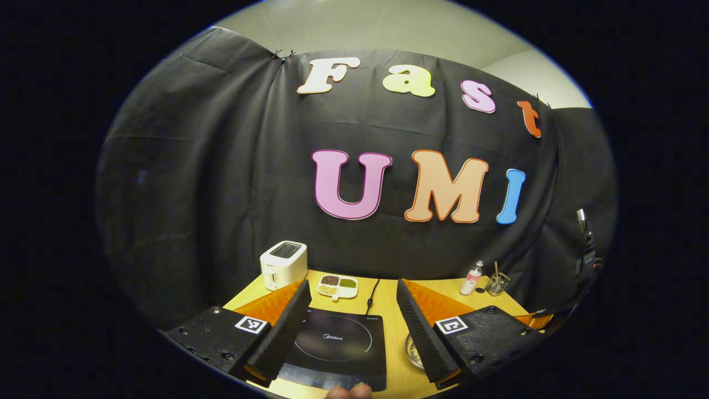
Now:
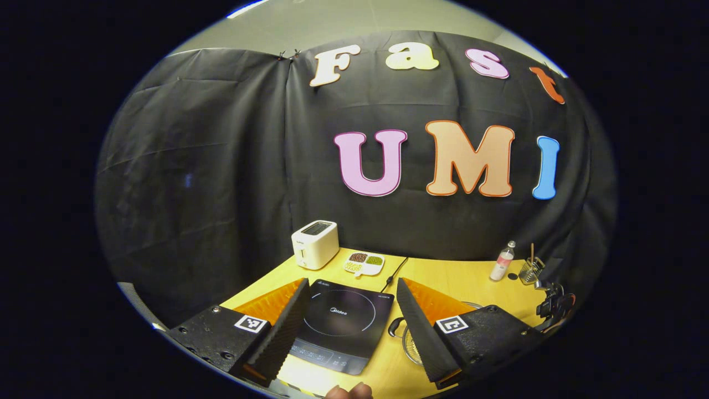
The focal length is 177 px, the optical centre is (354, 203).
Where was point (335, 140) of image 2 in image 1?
[313, 156]
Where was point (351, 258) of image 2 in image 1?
[323, 281]
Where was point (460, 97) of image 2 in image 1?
[446, 128]
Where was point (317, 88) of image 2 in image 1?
[303, 96]
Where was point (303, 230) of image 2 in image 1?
[272, 251]
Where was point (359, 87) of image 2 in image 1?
[349, 103]
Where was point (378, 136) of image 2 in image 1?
[361, 158]
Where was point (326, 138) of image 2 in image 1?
[303, 152]
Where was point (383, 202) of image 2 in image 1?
[356, 225]
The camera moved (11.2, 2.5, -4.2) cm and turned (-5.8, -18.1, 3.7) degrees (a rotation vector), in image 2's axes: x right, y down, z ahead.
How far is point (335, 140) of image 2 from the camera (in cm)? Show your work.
Same point in image 1: (313, 156)
Lens distortion: too large to triangulate
Depth ≈ 68.3 cm
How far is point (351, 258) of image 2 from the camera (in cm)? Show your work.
Same point in image 1: (323, 281)
Lens distortion: too large to triangulate
Depth ≈ 71.7 cm
